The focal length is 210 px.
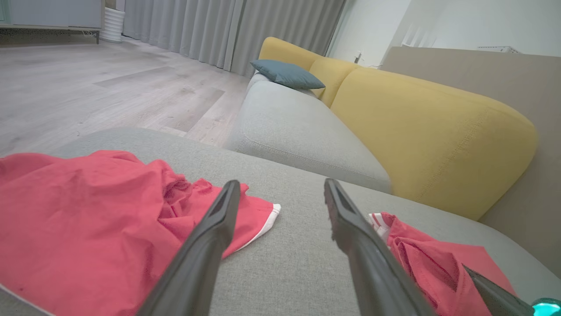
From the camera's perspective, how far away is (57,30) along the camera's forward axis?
2.038 meters

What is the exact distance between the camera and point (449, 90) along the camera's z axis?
0.724 m

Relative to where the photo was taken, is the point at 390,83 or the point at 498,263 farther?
the point at 390,83

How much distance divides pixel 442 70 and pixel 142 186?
1.439 m

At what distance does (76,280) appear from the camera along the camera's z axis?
0.491 feet

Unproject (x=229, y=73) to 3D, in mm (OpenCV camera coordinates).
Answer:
(-778, -1425, 3236)

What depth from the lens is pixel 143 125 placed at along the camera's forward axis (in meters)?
1.113

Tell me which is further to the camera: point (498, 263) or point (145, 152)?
point (498, 263)

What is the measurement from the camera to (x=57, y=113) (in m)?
0.951

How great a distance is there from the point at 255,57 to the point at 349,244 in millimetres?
3795

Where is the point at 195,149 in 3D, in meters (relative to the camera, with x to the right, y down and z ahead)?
(-0.161, -0.035, 0.405)

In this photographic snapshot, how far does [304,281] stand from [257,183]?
0.171 metres

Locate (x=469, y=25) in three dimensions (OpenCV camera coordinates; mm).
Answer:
(1195, -904, 1283)

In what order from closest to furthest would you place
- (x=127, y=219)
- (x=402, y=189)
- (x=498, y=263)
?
(x=127, y=219), (x=498, y=263), (x=402, y=189)

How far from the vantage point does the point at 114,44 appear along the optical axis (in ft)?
8.005

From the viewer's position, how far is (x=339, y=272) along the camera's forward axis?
0.814 ft

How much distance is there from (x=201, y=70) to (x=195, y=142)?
2.783 meters

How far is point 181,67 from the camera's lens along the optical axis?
256.3 centimetres

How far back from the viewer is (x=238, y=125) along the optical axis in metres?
0.714

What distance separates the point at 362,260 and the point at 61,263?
0.714ft

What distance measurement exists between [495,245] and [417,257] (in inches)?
16.09

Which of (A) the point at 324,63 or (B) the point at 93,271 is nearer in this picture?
(B) the point at 93,271

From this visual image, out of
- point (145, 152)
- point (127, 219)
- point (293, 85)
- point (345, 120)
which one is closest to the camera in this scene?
point (127, 219)
